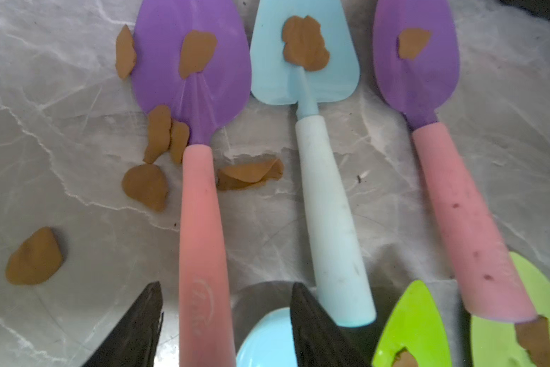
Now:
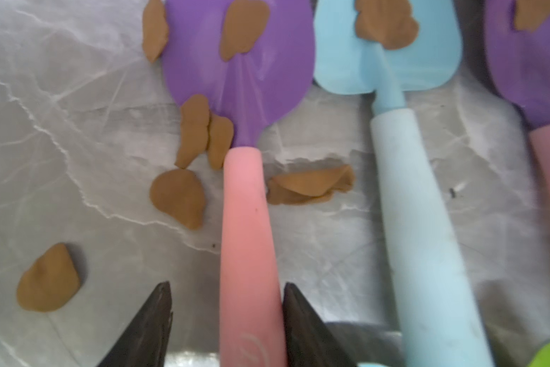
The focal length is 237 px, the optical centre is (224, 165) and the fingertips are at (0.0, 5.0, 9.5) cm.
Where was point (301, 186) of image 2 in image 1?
[241, 174]
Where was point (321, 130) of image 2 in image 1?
[259, 132]
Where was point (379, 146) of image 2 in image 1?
[299, 144]
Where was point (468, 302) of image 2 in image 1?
[355, 252]
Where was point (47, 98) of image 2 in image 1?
[34, 107]
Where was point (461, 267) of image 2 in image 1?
[351, 227]
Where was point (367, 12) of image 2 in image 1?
[291, 43]
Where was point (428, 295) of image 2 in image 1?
[328, 249]
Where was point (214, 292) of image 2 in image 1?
[174, 263]
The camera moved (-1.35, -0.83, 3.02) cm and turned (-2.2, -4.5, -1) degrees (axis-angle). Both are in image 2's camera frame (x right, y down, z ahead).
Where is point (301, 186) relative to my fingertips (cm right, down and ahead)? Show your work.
Same point in image 1: (241, 174)
Lens distortion: small
Without the rotation = (241, 174) rotated by (2.2, 4.5, 1) degrees = (260, 165)
Shift in x = 260 - 301 = -41 px
Pixels from centre = 260 - 224 = 36 px
Depth = (focal length × move right - pixels from centre × move ahead) / shift = (237 × (-1.35) - 36 × 3.02) / (-41) = (-319.95 - 108.72) / (-41) = -428.67 / (-41) = 10.5 cm
Right of the camera = (x - centre x) × depth / focal length = (301 - 224) × 10.5 / 237 = 3.4 cm
Down from the camera = (y - centre y) × depth / focal length = (186 - 165) × 10.5 / 237 = 0.9 cm
Offset = (right, down, depth) - fingertips = (3.4, 0.9, 10.5) - (0.0, 5.0, 9.5) = (3.4, -4.1, 1.0) cm
Between the fingers? no
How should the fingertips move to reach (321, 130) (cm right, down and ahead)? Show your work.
Same point in image 1: (259, 132)
Lens distortion: small
Without the rotation = (259, 132) rotated by (2.2, 4.5, 1) degrees = (279, 123)
Shift in x = 279 - 321 = -42 px
Pixels from centre = 279 - 224 = 55 px
Depth = (focal length × move right - pixels from centre × move ahead) / shift = (237 × (-1.35) - 55 × 3.02) / (-42) = (-319.95 - 166.1) / (-42) = -486.05 / (-42) = 11.6 cm
Right of the camera = (x - centre x) × depth / focal length = (321 - 224) × 11.6 / 237 = 4.7 cm
Down from the camera = (y - centre y) × depth / focal length = (130 - 165) × 11.6 / 237 = -1.7 cm
Offset = (right, down, depth) - fingertips = (4.7, -1.7, 11.6) - (0.0, 5.0, 9.5) = (4.7, -6.7, 2.1) cm
Between the fingers? no
